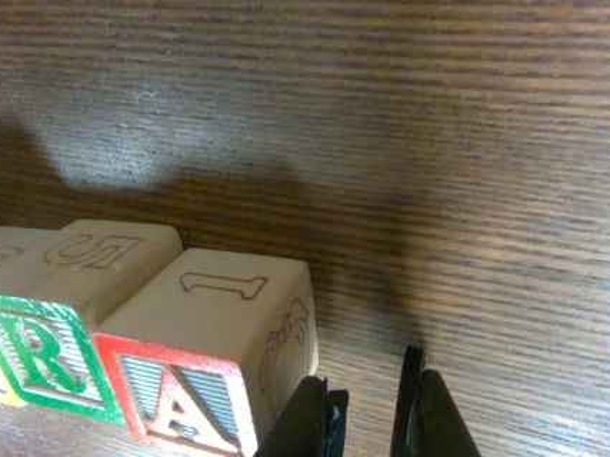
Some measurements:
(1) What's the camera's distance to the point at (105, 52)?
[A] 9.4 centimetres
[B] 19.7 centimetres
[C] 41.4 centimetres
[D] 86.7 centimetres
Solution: A
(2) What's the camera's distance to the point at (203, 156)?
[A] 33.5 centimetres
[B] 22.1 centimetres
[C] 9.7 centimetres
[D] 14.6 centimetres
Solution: C
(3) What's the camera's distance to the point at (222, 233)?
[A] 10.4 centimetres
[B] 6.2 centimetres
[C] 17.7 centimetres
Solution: A
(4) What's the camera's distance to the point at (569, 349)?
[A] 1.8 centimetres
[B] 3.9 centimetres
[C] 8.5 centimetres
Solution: C
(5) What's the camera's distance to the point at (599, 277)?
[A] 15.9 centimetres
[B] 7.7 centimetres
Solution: B
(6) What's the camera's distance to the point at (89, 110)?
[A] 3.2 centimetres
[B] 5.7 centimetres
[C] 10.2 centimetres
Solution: C
